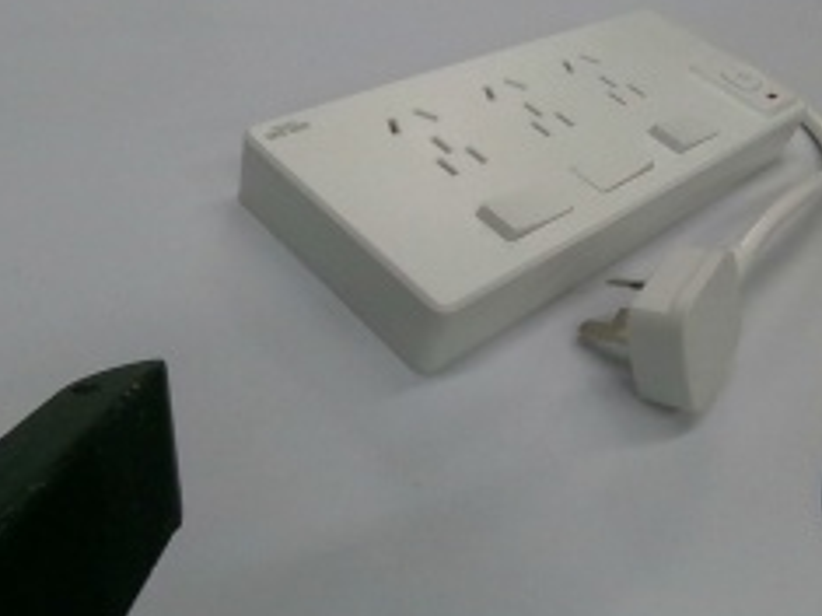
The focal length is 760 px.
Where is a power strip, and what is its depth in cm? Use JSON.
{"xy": [463, 187], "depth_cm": 22.0}
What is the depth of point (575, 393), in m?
0.209
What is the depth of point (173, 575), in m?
0.155
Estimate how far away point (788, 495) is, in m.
0.201
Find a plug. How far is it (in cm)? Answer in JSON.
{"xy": [676, 327], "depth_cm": 19.0}
